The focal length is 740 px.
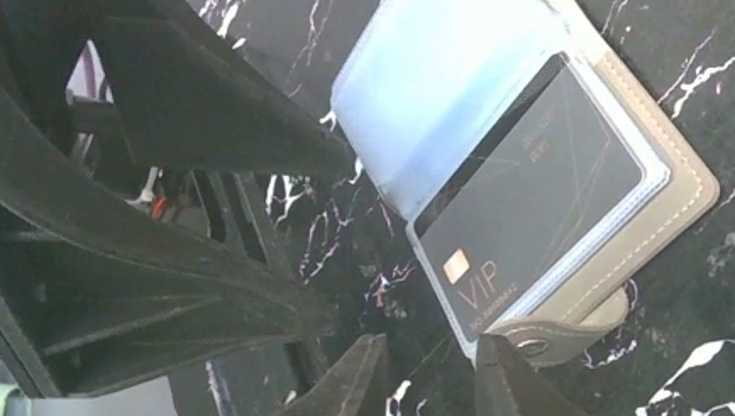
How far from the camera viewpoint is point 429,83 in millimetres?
267

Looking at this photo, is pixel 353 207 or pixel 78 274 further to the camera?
pixel 353 207

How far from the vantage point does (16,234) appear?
182 millimetres

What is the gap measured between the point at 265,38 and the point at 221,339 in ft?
0.754

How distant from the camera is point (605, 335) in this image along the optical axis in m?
0.214

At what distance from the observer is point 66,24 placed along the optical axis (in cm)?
22.4

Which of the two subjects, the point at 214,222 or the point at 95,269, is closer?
the point at 95,269

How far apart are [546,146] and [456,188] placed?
0.041 meters

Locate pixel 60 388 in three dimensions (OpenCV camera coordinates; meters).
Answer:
(-0.083, 0.049, 0.206)

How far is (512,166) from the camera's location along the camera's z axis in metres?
0.237

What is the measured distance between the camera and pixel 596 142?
211mm

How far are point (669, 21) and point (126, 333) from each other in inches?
7.09

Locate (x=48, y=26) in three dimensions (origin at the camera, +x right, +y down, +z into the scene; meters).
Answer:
(-0.087, -0.049, 0.213)

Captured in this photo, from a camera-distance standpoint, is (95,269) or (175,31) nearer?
(95,269)

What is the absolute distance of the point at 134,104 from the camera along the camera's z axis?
0.252 meters

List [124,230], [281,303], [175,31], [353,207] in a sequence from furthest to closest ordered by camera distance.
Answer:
1. [353,207]
2. [175,31]
3. [281,303]
4. [124,230]

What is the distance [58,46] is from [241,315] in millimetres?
92

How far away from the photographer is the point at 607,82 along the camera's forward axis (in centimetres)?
21.4

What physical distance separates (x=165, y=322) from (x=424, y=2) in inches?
5.65

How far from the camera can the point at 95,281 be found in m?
0.200

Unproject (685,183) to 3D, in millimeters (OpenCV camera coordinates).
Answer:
(86, -7, 192)

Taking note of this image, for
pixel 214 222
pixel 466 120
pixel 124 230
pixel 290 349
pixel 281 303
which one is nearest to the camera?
pixel 124 230

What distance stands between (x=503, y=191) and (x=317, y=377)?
0.154 m
